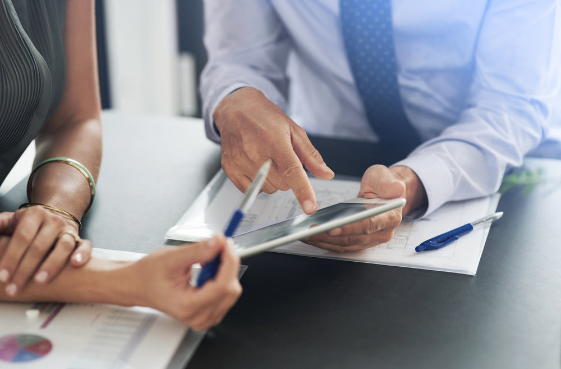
gripper aperture needed for the gold bangle bracelet at column 70, row 164, in cm?
Answer: 6.8 centimeters
Can you estimate how wide the shirt cuff at column 431, row 180 actually is, in cm?
Answer: 6.5 centimeters
Compare the white document at column 334, row 193 with the tablet at column 312, row 223: which one is closer to the camera?
Answer: The tablet
Longest side of the white document at column 334, row 193 — how long, in cm?
Answer: 30.7 centimeters
Kindly provide the distance between the ballpoint pen at column 236, row 220 and the gold bangle bracelet at column 70, row 164. Answer in cm.
Answer: 29.2 centimeters
What's the biggest dimension of the ballpoint pen at column 236, row 220, in cm?
Answer: 11.5 centimeters
